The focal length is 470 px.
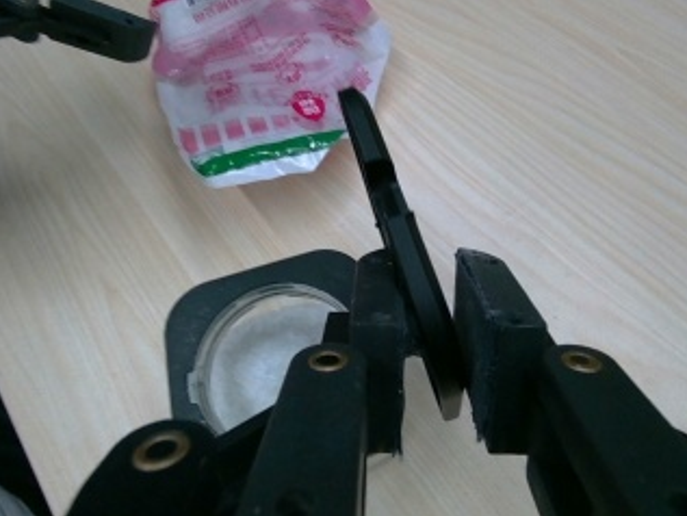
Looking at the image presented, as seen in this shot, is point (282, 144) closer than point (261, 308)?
No

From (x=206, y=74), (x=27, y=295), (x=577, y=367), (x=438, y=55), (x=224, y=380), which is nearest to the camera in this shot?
(x=577, y=367)

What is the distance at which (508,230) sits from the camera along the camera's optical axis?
261 millimetres

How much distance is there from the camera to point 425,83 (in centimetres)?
31.7

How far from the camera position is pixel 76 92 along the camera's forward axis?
13.66 inches

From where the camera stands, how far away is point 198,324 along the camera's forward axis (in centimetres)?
16.9

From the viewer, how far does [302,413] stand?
0.200 feet

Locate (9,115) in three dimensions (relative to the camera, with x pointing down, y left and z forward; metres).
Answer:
(-0.098, 0.228, 0.343)

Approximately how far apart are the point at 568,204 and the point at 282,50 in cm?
20.1

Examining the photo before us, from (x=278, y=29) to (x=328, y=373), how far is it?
0.296 meters

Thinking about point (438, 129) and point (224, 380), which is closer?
point (224, 380)

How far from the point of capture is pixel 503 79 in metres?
0.312

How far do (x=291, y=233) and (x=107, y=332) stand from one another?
0.363 feet

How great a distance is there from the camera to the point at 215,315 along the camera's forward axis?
0.556ft

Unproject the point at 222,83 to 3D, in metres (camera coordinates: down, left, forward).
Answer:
(-0.106, 0.073, 0.294)

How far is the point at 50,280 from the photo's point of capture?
280 mm

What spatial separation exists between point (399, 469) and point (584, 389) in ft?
0.557
